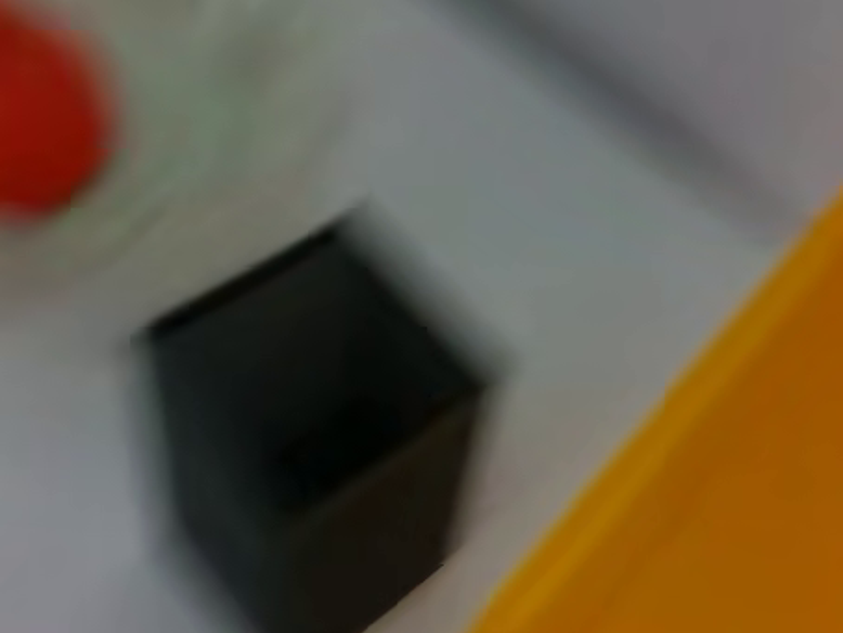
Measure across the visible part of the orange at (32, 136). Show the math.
Actual size ≈ 7.5 cm
Endpoints: (32, 10), (32, 214)
Size in the image = 214 - 10 = 204 px
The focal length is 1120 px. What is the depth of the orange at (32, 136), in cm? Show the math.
Depth = focal length · actual size / size in the image = 1120 · 7.5 / 204 = 41.2 cm
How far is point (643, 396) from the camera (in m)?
0.447
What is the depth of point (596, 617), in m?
0.375
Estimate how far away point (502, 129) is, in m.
0.518
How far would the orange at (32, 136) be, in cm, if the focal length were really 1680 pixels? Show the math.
Depth = focal length · actual size / size in the image = 1680 · 7.5 / 204 = 61.8 cm
